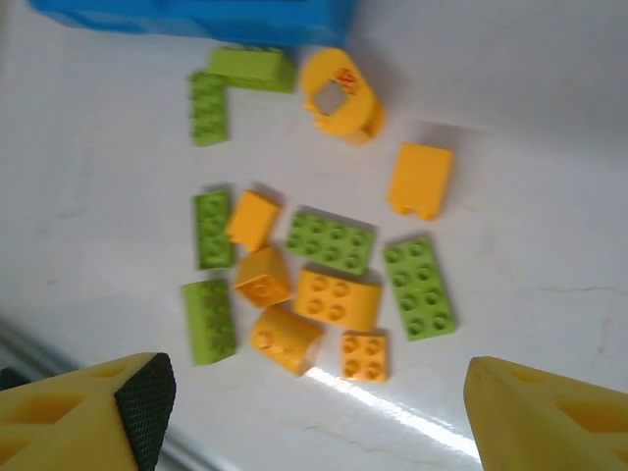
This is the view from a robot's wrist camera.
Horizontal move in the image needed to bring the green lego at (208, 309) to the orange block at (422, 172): right.
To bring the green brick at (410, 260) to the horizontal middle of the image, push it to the left.
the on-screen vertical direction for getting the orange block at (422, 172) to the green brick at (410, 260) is down
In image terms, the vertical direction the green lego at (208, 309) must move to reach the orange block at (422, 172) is up.
